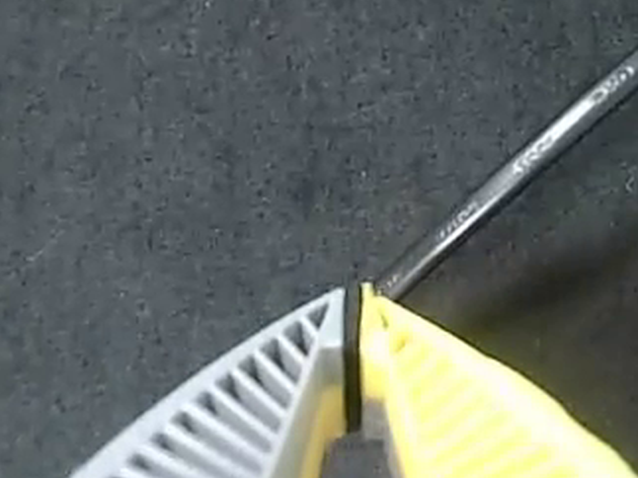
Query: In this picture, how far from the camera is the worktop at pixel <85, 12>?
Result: About 179 millimeters.
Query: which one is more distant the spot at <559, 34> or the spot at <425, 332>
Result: The spot at <559, 34>.
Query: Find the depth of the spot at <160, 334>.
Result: About 163 millimeters.
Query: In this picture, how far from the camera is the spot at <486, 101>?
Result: About 152 millimeters.
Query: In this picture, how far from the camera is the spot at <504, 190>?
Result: About 139 millimeters.
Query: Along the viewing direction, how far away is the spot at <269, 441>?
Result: About 100 millimeters.
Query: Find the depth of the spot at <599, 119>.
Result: About 130 millimeters.
